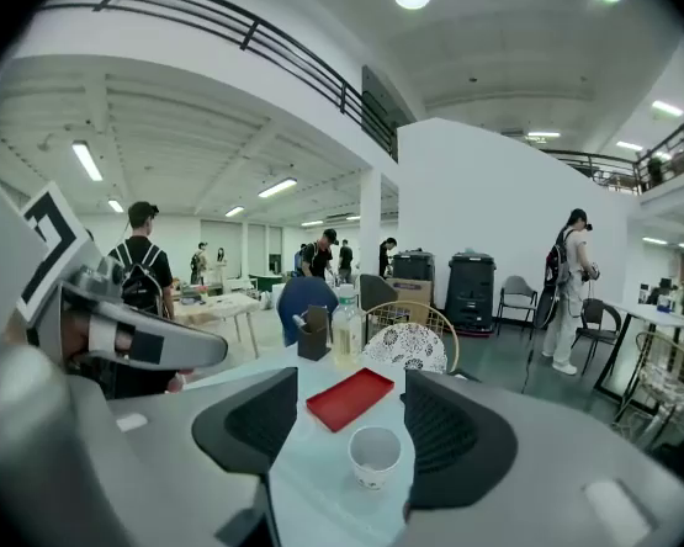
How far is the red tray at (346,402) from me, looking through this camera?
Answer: 36 cm
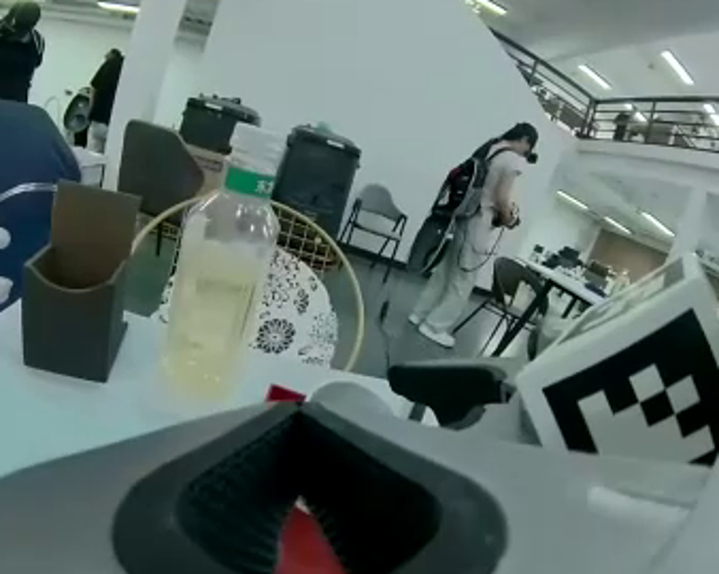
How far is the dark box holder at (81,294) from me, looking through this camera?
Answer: 19 cm
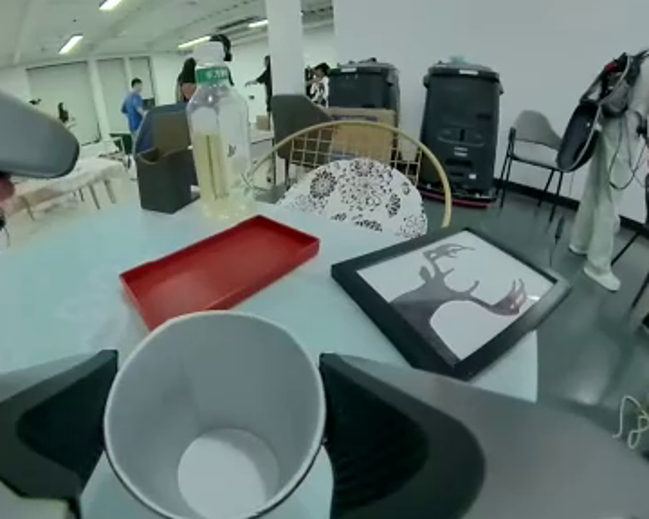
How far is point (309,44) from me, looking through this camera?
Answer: 439 cm
